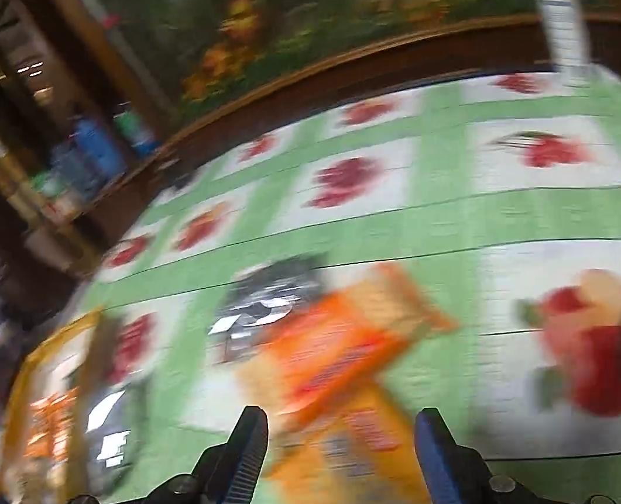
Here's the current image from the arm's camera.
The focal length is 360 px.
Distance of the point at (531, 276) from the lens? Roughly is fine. roughly 18 cm
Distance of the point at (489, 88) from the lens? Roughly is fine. roughly 39 cm
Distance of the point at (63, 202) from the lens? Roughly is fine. roughly 171 cm
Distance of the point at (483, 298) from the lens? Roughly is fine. roughly 19 cm
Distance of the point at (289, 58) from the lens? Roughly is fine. roughly 116 cm
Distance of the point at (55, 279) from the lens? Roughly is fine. roughly 321 cm
